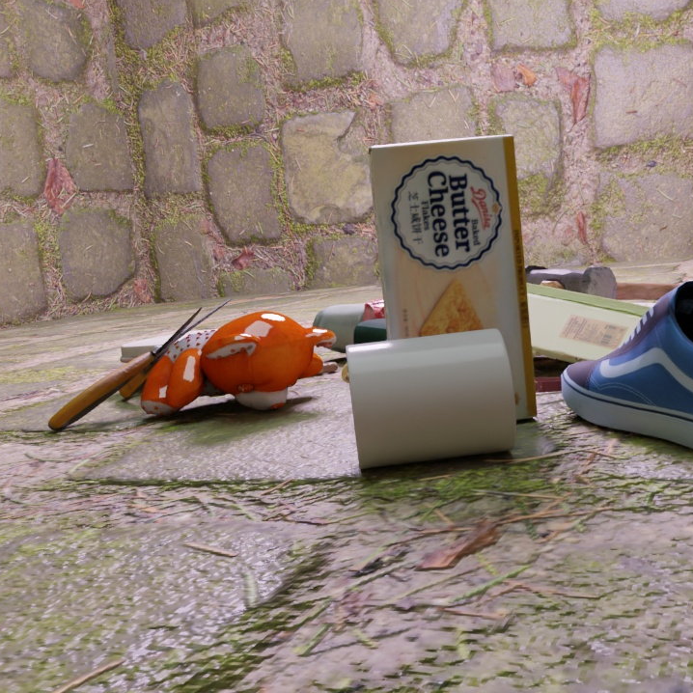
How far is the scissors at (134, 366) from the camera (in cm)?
89.2
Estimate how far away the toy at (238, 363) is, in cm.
83.3
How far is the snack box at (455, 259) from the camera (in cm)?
65.1
